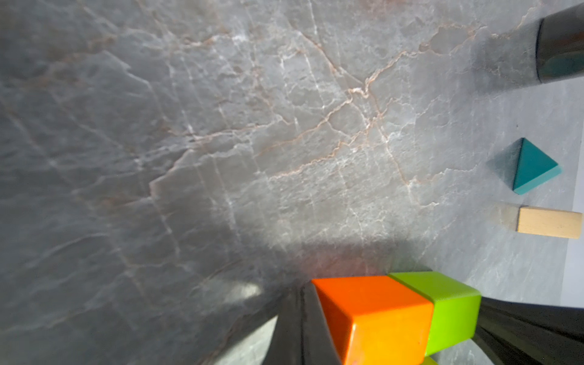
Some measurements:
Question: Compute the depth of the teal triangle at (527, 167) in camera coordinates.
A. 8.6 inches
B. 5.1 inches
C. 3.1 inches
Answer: A

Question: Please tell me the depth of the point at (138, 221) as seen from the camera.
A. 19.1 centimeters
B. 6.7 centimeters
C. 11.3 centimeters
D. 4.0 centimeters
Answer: B

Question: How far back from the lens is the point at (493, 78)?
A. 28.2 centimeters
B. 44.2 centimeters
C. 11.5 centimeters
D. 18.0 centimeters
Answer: D

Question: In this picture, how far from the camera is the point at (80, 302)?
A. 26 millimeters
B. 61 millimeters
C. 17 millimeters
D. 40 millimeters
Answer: B

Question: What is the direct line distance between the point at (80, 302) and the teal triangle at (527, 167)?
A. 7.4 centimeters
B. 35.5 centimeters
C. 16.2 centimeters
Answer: B

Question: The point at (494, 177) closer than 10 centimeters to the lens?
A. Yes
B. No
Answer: B

